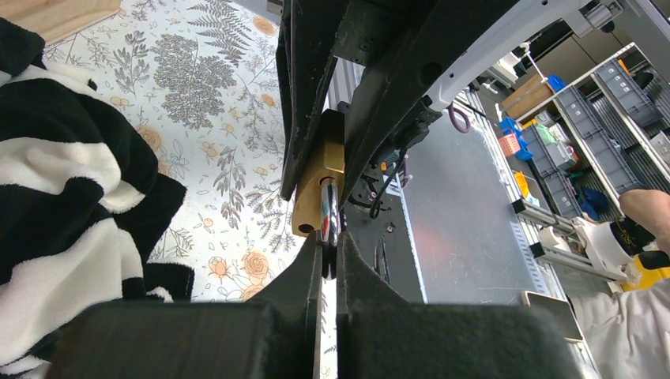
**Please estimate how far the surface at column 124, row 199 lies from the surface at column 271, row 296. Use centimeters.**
26

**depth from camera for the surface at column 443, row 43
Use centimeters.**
11

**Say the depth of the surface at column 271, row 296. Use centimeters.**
8

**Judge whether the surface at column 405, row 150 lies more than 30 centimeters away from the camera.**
Yes

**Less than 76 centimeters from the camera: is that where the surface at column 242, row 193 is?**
Yes

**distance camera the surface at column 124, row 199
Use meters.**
0.28

